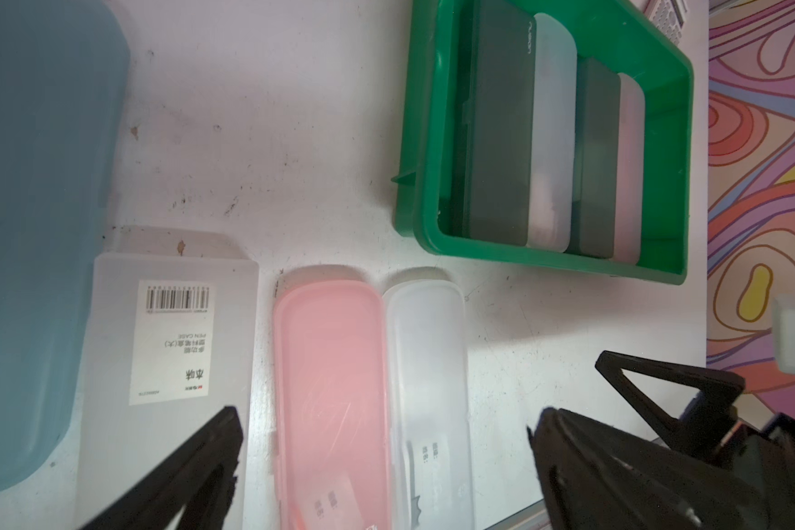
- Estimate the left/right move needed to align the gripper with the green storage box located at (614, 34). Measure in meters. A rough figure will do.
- Right by 0.24m
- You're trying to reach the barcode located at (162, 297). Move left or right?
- Left
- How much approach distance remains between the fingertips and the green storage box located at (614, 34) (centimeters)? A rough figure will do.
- Around 31cm
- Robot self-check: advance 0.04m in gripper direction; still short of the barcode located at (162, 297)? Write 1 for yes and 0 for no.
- 1
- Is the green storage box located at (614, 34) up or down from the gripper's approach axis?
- Up
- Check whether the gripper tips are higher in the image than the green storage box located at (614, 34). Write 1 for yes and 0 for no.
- 0
